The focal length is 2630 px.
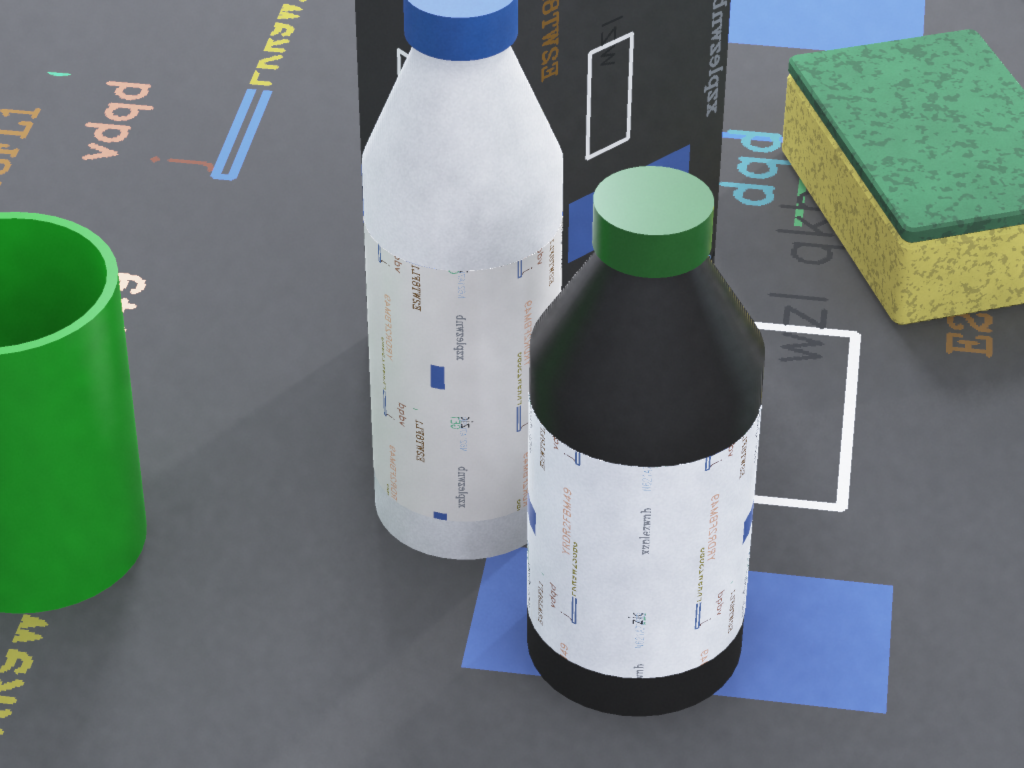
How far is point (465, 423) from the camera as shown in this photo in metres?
0.740

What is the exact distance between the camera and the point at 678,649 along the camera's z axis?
70.9 cm

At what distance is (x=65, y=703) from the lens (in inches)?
28.60

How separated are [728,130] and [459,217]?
10.88 inches

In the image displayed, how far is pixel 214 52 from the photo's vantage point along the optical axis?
99.2 cm

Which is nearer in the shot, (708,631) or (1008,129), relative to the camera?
(708,631)

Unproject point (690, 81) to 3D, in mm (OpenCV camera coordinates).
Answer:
(55, -93, 808)

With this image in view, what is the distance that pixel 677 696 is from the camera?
72.1 centimetres

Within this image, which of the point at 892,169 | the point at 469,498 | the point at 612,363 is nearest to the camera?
the point at 612,363

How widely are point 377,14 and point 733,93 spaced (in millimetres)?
234

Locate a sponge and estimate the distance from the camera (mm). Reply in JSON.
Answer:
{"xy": [916, 168], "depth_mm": 862}

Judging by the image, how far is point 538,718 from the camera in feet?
2.370

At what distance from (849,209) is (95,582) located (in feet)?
0.946

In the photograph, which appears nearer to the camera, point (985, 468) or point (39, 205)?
point (985, 468)

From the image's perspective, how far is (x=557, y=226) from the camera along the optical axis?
0.721m

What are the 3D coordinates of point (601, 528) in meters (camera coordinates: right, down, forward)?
(0.023, 0.038, 0.683)

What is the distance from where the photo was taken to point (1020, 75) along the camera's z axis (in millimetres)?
981

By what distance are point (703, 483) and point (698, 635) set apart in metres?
0.055
